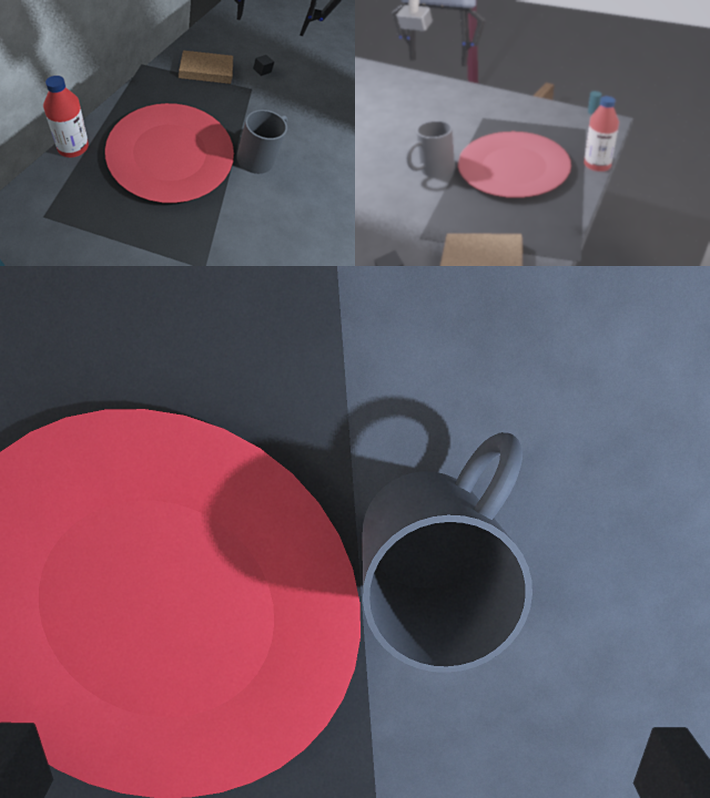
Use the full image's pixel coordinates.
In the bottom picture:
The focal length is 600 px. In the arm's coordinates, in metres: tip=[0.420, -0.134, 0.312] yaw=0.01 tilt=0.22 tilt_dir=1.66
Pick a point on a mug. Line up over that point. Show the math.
Mug: at (446, 567)
Where the gripper would land: (357, 463)
Offset right in the image ≈ 0.054 m
Offset up in the image ≈ -0.062 m
Image right, in the arm's axes = (cos(yaw), sin(yaw)) = (cos(0.01), sin(0.01)) = (1.000, 0.010)
Image up, in the arm's axes = (-sin(yaw), cos(yaw)) = (-0.010, 1.000)
Move = offset right · image right + offset up · image up = 0.054 · (1.000, 0.010) + (-0.062) · (-0.010, 1.000) = (0.055, -0.061) m
Target = tip + move = (0.420, -0.134) + (0.055, -0.061) = (0.475, -0.195) m
Length of the move = √(0.055² + (-0.061)²) = 0.082 m
Lined up before the move (within 0.02 m)? 0.082 ≥ 0.02, so no
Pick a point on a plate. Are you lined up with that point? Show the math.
Plate: at (167, 604)
Where the gripper would land: (357, 463)
Offset right in the image ≈ -0.114 m
Offset up in the image ≈ -0.088 m
Image right, in the arm's axes = (cos(yaw), sin(yaw)) = (cos(0.01), sin(0.01)) = (1.000, 0.010)
Image up, in the arm's axes = (-sin(yaw), cos(yaw)) = (-0.010, 1.000)
Move = offset right · image right + offset up · image up = -0.114 · (1.000, 0.010) + (-0.088) · (-0.010, 1.000) = (-0.113, -0.089) m
Target = tip + move = (0.420, -0.134) + (-0.113, -0.089) = (0.307, -0.223) m
Length of the move = √((-0.113)² + (-0.089)²) = 0.144 m
Lined up (within 0.02 m)? 0.144 ≥ 0.02, so no
